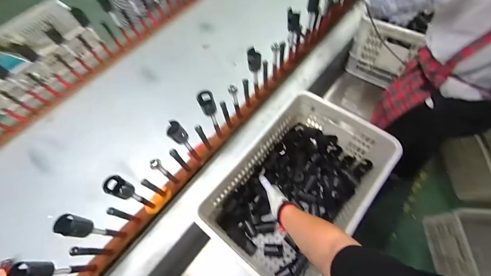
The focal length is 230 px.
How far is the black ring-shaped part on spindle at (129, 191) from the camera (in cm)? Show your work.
Edge pixels: (102, 186), (155, 205)
Physical span ≈ 14.6 cm
Span in the image = √((155 − 102)² + (205 − 186)²) = 56 px
Distance from the camera = focal length × physical span / span in the image = 230 × 14.6 / 56 = 60.0 cm
